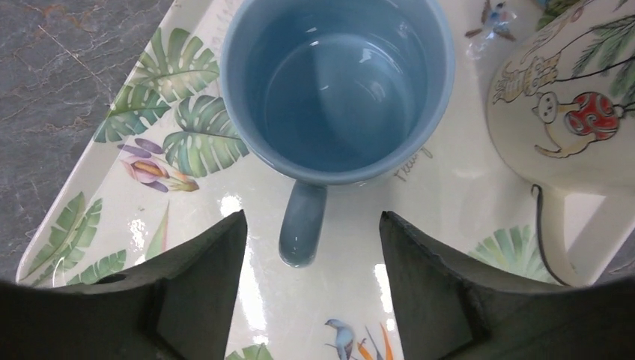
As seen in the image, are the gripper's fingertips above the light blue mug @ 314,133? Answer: no
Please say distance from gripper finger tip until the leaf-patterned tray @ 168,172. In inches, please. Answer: 4.9 in
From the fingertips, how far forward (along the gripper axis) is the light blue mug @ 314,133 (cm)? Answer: 6.5 cm
